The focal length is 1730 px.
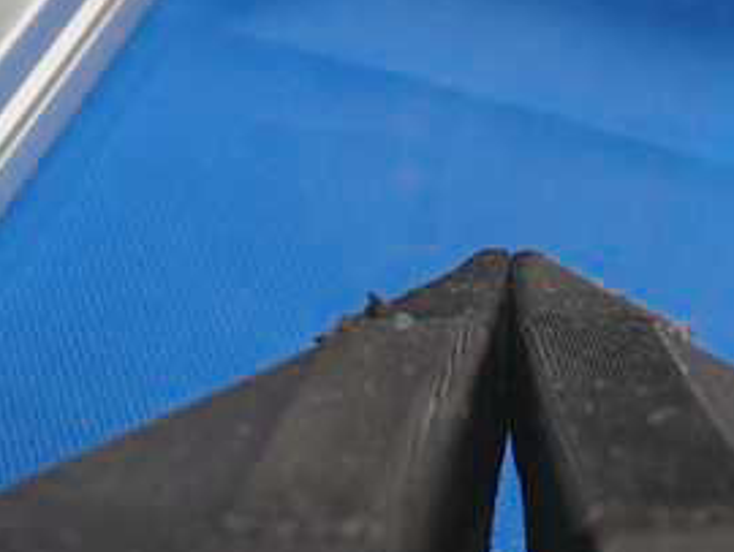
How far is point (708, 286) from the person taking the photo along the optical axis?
0.891 ft

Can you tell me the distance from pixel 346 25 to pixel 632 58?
0.052 m

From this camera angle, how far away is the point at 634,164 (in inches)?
11.37

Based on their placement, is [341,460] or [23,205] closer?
[341,460]

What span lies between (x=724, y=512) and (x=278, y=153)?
0.217 meters

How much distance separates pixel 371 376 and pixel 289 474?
2.0 cm

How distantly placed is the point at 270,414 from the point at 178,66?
215mm

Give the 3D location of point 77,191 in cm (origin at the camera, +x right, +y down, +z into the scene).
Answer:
(-4.8, -1.4, 28.9)

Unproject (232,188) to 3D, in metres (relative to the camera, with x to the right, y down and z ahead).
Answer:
(-0.022, -0.014, 0.288)

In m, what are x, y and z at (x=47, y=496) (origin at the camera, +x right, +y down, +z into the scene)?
(-0.015, 0.011, 0.084)

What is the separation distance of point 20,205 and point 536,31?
0.096m

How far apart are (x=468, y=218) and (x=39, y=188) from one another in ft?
0.234

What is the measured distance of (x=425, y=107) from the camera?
29.9 centimetres

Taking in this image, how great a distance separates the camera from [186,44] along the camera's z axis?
0.311 metres

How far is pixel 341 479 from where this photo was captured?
0.087 meters

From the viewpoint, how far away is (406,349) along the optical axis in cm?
11.4

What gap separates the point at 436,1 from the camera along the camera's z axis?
1.037 ft

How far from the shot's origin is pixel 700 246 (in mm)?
277

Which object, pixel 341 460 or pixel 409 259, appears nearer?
pixel 341 460

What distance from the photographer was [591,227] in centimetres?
28.0
